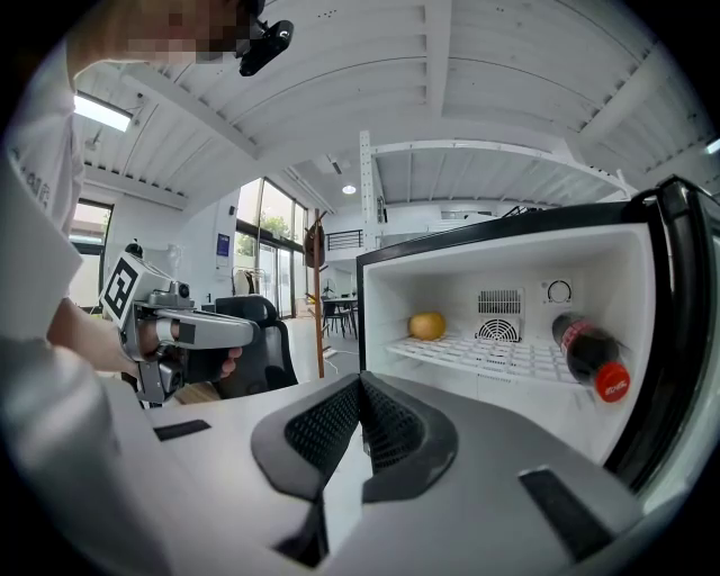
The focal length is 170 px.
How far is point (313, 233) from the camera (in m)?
1.011
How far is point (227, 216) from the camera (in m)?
2.861
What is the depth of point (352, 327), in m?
3.461
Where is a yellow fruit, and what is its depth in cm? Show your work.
Location: (426, 326)
Endpoints: (408, 326), (446, 326)
Apparent size = 446 - 408 = 38 px
Real size ≈ 7.8 cm
Distance = focal length * real size / apparent size = 170 * 7.8 / 38 = 34.9 cm
